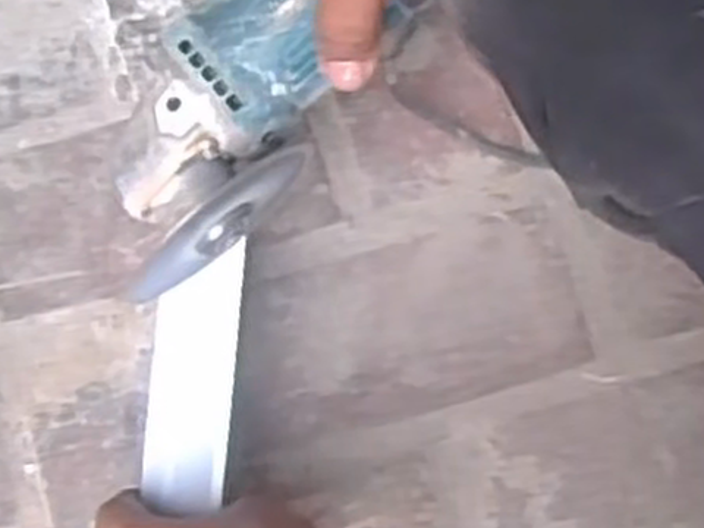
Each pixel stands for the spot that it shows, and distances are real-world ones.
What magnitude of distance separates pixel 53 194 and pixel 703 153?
43.2cm

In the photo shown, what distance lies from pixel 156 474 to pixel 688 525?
27.2 cm

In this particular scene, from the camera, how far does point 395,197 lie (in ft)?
2.11

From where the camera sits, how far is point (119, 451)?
0.62 meters

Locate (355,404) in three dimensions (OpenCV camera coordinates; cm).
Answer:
(0.1, 7.3, 62.7)

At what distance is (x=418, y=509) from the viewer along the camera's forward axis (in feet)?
2.03

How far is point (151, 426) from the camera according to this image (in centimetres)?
59.0

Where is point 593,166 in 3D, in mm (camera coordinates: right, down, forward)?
(58, -24, 290)

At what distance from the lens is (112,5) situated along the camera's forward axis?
646 millimetres

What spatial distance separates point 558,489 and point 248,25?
29.9 cm

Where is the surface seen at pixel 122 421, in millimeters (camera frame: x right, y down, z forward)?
(-123, 84, 620)

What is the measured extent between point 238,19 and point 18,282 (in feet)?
0.76

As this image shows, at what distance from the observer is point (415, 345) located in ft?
2.08

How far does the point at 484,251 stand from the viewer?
64.0cm

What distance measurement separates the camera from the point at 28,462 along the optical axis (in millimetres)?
615

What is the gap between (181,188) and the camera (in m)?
0.49
